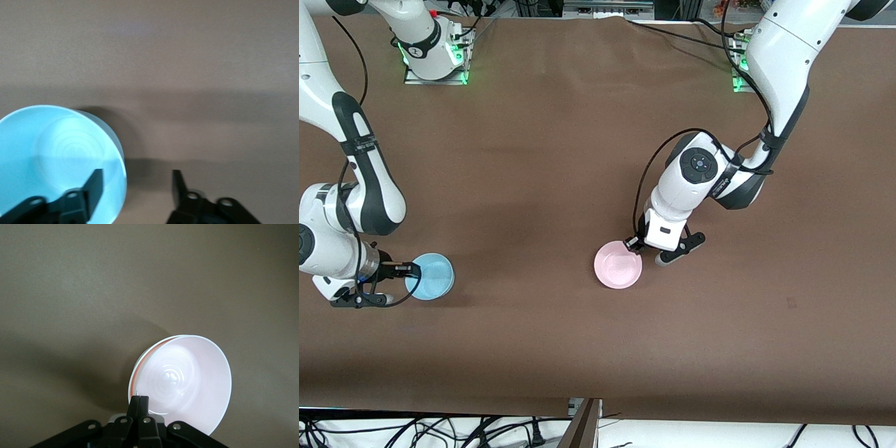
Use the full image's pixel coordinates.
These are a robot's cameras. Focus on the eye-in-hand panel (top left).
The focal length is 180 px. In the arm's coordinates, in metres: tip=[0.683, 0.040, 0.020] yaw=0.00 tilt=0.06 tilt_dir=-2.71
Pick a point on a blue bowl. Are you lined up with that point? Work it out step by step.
Blue bowl: pixel (56, 154)
Where the gripper would land: (140, 169)
Error right in the picture ≈ -0.083 m
Error up in the picture ≈ 0.018 m
Picture right, in the arm's axes = (cos(yaw), sin(yaw)) = (cos(0.00), sin(0.00)) = (1.000, 0.000)
Picture up, in the arm's axes = (-sin(yaw), cos(yaw)) = (0.000, 1.000)
Move = error right * picture right + error up * picture up = -0.083 * (1.000, 0.000) + 0.018 * (0.000, 1.000) = (-0.083, 0.018) m
Goal = tip + move = (0.683, 0.040) + (-0.083, 0.018) = (0.600, 0.058) m
Length of the move = sqrt((-0.083)^2 + 0.018^2) = 0.085 m
Lined up (within 0.02 m)? 0.085 >= 0.02, so no
